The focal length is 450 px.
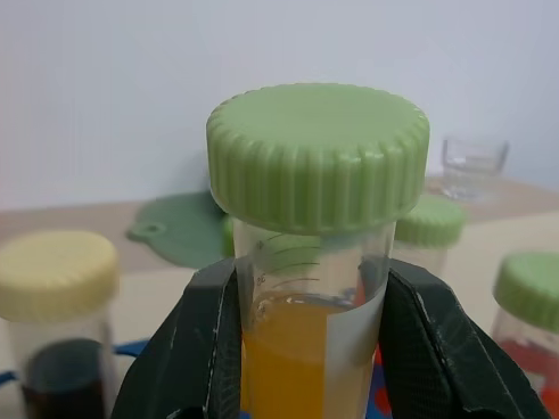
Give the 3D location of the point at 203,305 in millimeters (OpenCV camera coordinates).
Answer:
(-13, 17, 77)

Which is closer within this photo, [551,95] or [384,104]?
[384,104]

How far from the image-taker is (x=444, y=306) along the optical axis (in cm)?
7.5

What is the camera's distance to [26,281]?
11.7 centimetres

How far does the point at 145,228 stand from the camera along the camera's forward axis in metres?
0.450

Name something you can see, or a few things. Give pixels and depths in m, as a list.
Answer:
- green cap (318,174): 0.065 m
- cream cap (52,276): 0.119 m

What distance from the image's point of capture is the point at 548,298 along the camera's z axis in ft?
0.445

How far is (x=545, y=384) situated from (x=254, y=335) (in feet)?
0.360

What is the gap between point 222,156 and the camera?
0.072m

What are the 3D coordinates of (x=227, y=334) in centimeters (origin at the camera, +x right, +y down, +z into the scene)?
(-0.9, 2.2, 7.9)

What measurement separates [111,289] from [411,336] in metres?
0.090

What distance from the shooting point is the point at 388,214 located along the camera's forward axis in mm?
71

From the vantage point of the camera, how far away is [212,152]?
0.076m

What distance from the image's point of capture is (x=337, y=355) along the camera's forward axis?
8.5cm

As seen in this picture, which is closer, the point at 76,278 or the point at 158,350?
the point at 158,350

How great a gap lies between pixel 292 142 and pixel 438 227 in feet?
0.413

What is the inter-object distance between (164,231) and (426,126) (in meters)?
0.399

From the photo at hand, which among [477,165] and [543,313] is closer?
[543,313]
